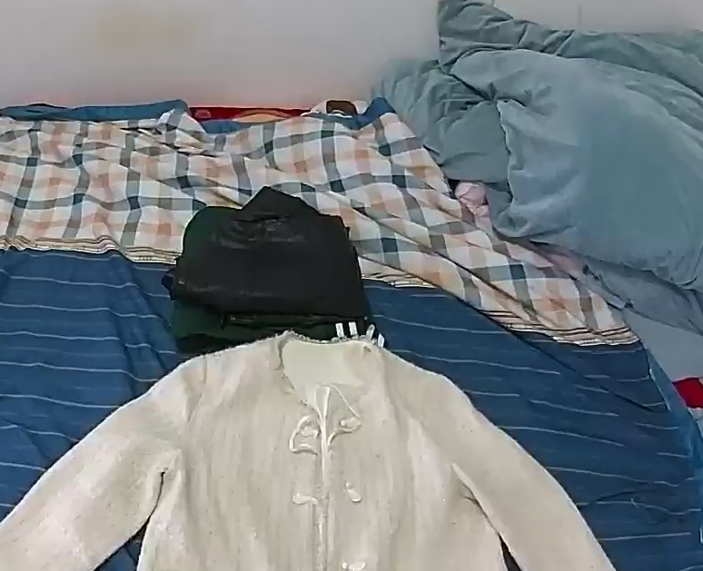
Question: Check if point (471, 428) is closer to camera than the cream tweed jacket at (282, 534). Answer yes or no.
Answer: No

Question: Find a crumpled blue duvet. Give the pixel, then the depth in m.
Answer: (618, 180), 0.886m

Question: Where in the image can you see the blue striped bedspread?
Answer: (9, 396)

Question: Work out which of the checked sheet at (135, 180) and point (280, 339) is closer to the camera.
Answer: Point (280, 339)

Question: Looking at this photo, is point (14, 132) farther from the camera than point (144, 486)? Answer yes or no.
Answer: Yes

